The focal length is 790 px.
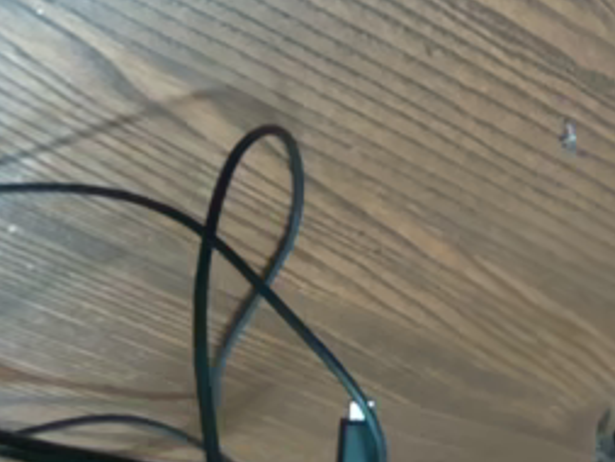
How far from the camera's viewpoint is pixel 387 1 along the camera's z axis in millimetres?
292

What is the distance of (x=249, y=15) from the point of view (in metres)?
0.279

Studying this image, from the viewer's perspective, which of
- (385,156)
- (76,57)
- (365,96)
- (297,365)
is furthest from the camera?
(297,365)

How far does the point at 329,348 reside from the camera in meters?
0.394

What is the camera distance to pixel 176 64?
11.08 inches

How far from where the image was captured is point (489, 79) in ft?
1.072

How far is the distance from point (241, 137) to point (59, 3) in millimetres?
85

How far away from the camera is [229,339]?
36.9 centimetres

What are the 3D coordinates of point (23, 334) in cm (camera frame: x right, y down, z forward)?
(-11.9, 4.3, 33.3)

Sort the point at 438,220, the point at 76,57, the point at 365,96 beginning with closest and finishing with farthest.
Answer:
the point at 76,57
the point at 365,96
the point at 438,220

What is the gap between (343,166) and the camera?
33.1 centimetres

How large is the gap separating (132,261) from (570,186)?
0.680 ft

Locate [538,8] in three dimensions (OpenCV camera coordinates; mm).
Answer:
(93, -90, 314)

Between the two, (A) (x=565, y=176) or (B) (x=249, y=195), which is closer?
(B) (x=249, y=195)

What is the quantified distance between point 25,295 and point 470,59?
20.4 centimetres

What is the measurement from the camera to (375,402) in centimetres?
43.1

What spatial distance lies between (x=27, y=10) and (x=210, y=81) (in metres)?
0.068

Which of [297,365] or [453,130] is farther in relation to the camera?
[297,365]

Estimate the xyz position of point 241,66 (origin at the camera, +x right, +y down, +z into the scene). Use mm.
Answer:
(-24, -61, 290)

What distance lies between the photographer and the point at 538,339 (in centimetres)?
44.1

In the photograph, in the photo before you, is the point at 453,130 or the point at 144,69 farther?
the point at 453,130

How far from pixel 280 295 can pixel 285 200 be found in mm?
52

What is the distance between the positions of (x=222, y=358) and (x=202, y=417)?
39 millimetres
